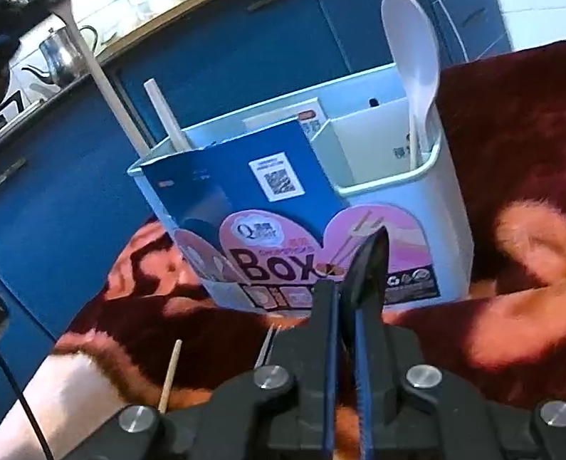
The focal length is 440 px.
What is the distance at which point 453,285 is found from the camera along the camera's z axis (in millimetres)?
219

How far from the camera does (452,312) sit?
0.686ft

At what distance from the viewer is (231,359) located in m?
0.26

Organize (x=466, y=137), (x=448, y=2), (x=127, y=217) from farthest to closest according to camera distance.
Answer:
1. (x=448, y=2)
2. (x=127, y=217)
3. (x=466, y=137)

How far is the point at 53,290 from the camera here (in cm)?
70.5

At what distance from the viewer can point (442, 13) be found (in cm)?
108.4

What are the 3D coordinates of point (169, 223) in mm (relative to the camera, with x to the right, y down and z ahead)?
(-75, -3, 282)

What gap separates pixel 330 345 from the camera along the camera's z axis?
0.10 m

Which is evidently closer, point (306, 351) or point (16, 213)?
point (306, 351)

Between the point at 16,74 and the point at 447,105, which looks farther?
the point at 16,74

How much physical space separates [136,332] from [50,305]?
480 millimetres

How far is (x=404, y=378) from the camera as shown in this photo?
0.267 ft

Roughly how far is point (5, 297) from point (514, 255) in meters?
0.77

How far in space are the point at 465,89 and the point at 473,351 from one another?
295 millimetres

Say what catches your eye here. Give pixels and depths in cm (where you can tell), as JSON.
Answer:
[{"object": "wooden stick", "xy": [169, 374], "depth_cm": 26.8}, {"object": "white spoon", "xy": [411, 58], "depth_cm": 17.6}, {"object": "pale stick", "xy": [169, 117], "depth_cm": 30.0}, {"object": "fork", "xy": [104, 85]}]

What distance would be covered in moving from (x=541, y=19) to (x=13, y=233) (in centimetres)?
159.8

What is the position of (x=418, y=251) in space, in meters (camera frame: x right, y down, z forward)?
(0.066, 0.011, 0.208)

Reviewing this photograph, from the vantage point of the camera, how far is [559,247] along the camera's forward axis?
215mm
